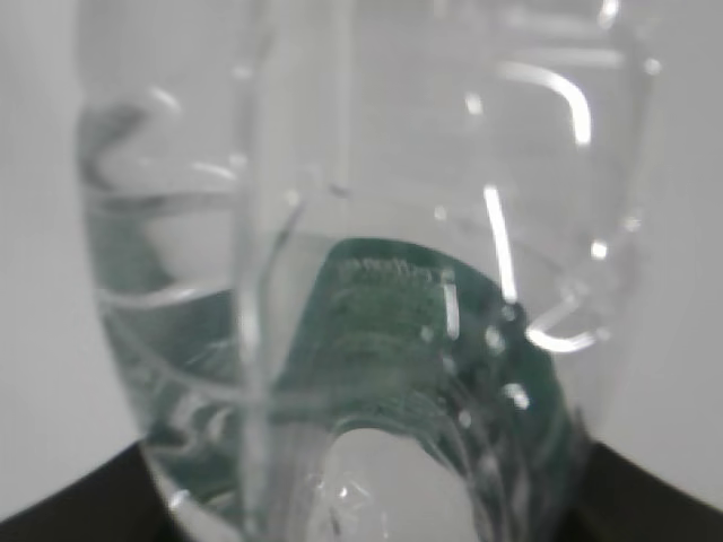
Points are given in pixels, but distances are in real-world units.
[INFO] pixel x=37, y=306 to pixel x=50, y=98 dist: 4.3 inches
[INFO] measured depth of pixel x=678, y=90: 11.9 inches
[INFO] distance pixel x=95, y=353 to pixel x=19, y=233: 4.3 inches
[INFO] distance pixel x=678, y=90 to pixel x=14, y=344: 14.5 inches
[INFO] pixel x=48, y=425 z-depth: 12.0 inches
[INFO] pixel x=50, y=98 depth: 11.6 inches
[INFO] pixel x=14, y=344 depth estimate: 10.8 inches
